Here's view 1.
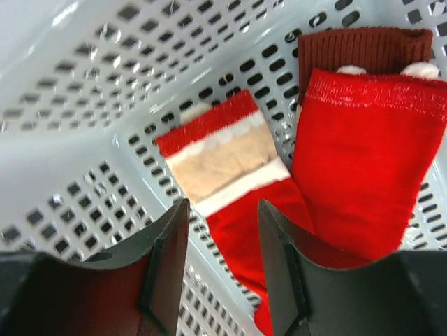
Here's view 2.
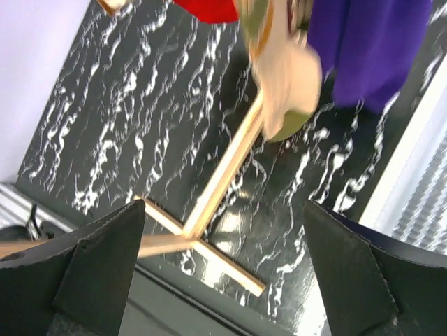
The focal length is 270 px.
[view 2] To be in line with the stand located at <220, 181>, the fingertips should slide 6 millimeters left.
